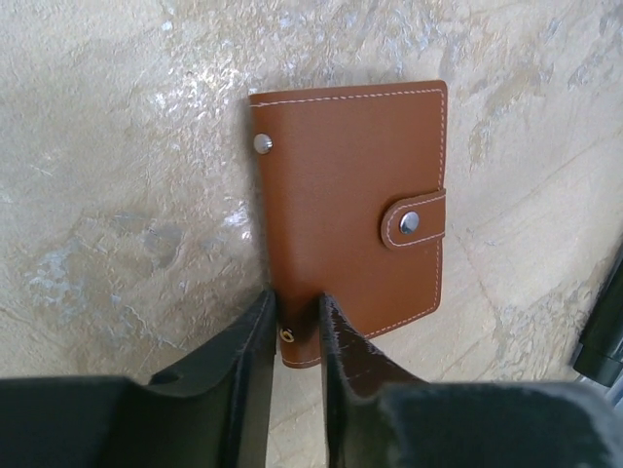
Quick one: depth of point x=74, y=102?
Close to 4.3 inches.
How far off is the card holder at x=350, y=195 from whoever took this picture?
That's 5.5 inches.
Measure the straight-line distance from point x=322, y=163 to the card holder at x=350, y=195.
That's roughly 0.7 inches.
Depth comparison between point x=362, y=339 and point x=285, y=269: which is farther?
Probably point x=285, y=269.
For this image, determine the depth of point x=322, y=163.
That's 5.2 inches.
What distance separates point x=43, y=230 from the camera?
4.4 inches from the camera.
